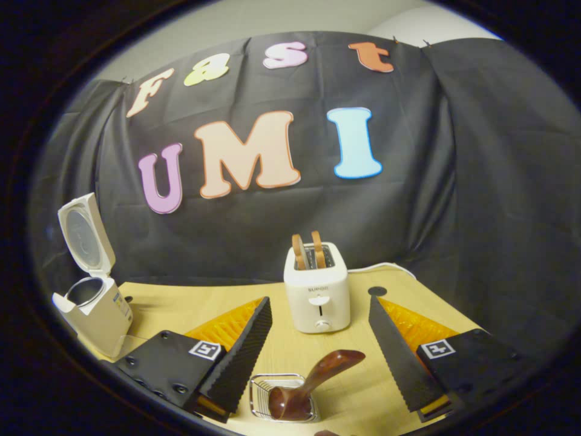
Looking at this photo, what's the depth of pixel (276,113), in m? About 0.655 meters
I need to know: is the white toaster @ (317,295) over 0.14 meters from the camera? Yes
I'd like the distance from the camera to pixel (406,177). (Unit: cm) About 65.1 centimeters
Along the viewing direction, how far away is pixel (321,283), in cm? About 32.9 centimeters
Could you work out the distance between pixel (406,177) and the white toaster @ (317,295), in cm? About 62.0 centimeters
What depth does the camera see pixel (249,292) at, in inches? About 23.2 inches
